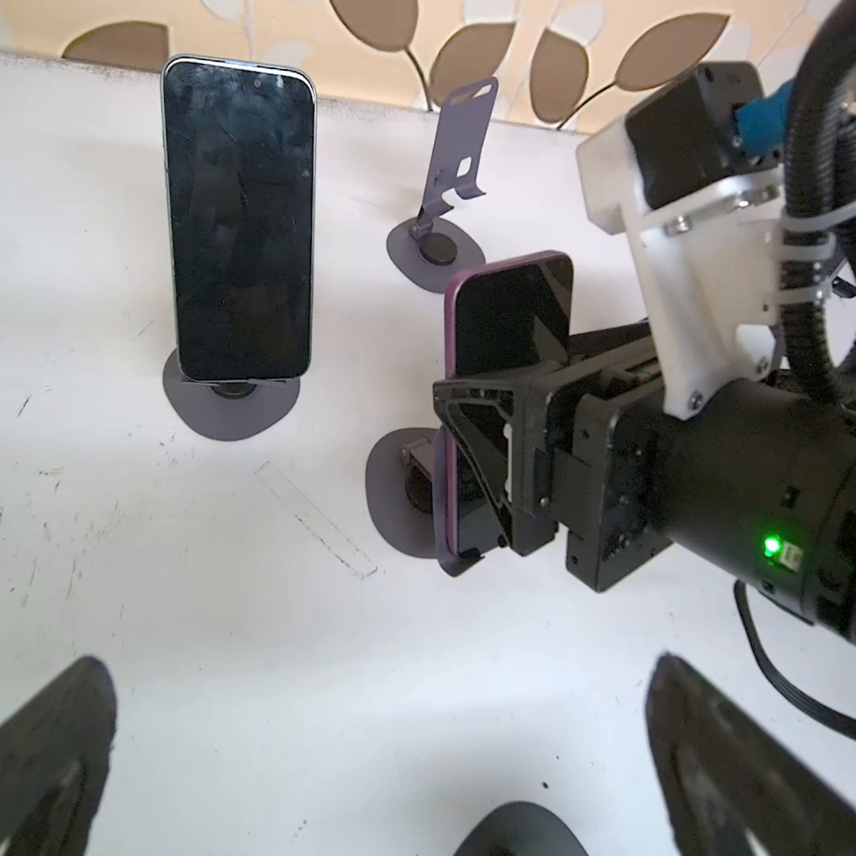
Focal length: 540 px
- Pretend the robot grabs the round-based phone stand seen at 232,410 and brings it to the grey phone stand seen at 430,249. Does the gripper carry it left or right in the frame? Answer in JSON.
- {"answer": "right"}
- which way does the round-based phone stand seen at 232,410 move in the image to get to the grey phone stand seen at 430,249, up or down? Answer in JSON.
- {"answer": "up"}
